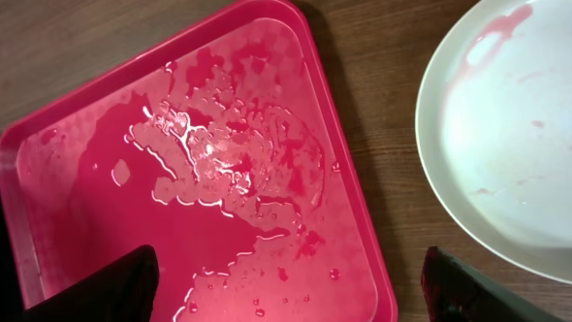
- Right or left: which way to slide the gripper toward the pale plate at pixel x=525, y=129?
- right
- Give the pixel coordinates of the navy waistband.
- I can't see the navy waistband here.
